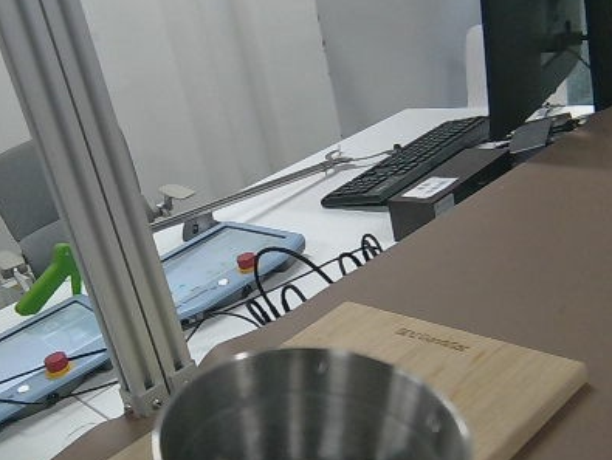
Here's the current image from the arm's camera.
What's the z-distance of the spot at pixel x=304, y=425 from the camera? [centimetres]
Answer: 21.0 centimetres
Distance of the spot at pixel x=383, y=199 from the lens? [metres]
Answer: 1.245 metres
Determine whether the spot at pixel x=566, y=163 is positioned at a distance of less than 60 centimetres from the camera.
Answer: no
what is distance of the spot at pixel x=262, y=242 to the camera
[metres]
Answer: 1.151 metres
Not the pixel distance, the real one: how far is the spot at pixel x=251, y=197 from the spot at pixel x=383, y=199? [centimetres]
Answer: 34.9 centimetres
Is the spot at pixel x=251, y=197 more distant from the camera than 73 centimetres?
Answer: yes
